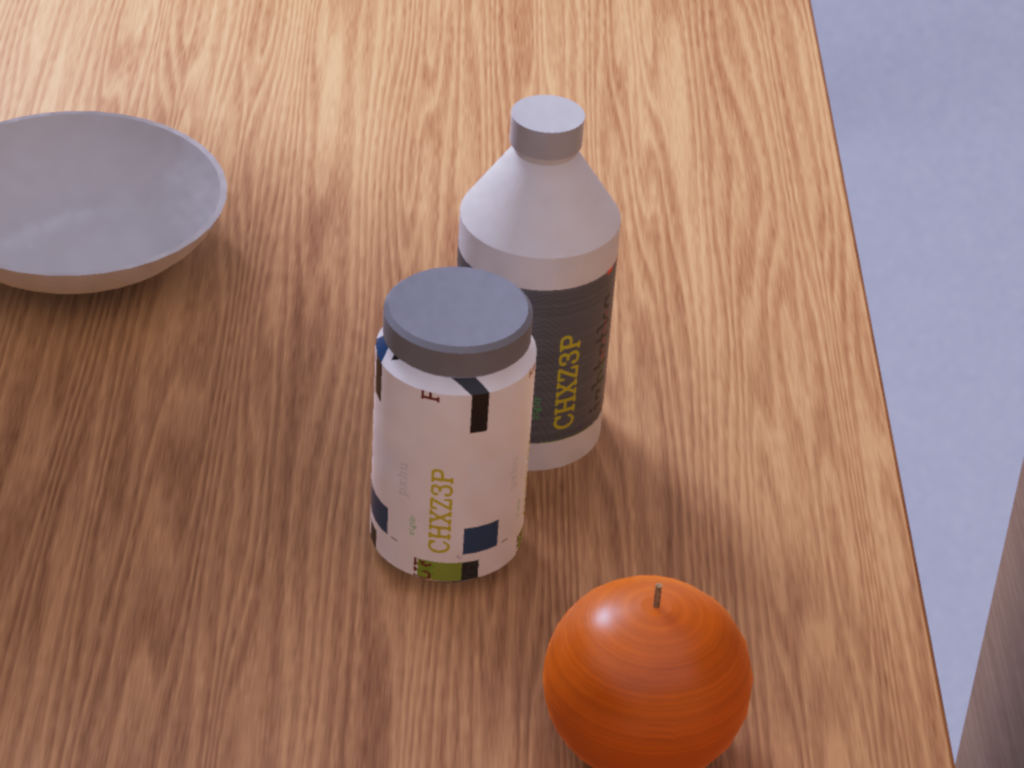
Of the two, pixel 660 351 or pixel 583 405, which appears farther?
pixel 660 351

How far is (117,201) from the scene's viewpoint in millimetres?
1256

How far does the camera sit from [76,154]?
1266 mm

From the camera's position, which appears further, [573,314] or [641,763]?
[573,314]

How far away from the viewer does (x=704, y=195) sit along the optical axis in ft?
4.264

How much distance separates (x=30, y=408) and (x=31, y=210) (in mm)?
154

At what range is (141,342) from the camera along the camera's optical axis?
1.171 m

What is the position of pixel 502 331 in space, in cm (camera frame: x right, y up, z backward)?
(-0.4, 2.0, -98.7)

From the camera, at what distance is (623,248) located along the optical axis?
4.122 ft

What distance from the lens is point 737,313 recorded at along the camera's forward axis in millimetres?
1217

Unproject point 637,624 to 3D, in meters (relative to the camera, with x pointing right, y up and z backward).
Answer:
(0.045, -0.087, -0.930)

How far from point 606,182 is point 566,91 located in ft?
0.301

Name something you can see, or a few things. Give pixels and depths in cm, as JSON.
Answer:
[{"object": "bowl", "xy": [100, 200], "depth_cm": 125.7}, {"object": "jar", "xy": [452, 423], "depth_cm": 99.4}]

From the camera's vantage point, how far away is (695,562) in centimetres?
106.9

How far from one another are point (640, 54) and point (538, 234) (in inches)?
15.40

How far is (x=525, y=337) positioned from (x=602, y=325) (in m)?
0.099

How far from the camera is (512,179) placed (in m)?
1.049
